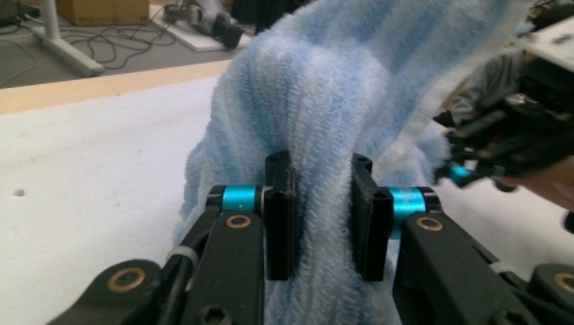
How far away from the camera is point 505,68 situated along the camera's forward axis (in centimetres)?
139.1

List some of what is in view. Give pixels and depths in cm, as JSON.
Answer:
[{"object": "towel", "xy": [339, 87], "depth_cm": 9.8}]

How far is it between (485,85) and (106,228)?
1.714 meters

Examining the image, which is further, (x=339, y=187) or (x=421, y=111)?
(x=421, y=111)

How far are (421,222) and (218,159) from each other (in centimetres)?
7.7

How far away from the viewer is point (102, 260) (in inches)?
6.88

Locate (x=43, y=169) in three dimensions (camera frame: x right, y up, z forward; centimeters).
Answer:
(-17.6, -0.5, 21.1)

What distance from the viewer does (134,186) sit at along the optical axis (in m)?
0.225

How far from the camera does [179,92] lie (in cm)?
35.0

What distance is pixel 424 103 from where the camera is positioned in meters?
0.110

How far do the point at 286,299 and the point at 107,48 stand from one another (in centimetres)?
210.5

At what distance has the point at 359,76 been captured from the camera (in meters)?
0.105

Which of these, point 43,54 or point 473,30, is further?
point 43,54

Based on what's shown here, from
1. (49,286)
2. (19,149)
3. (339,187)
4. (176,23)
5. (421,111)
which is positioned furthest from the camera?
(176,23)

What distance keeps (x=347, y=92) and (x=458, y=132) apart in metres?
0.212

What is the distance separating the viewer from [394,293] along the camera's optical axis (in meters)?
0.079

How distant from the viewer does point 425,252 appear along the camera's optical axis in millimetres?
61

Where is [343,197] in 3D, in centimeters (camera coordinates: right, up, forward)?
(1.7, -1.0, 8.7)
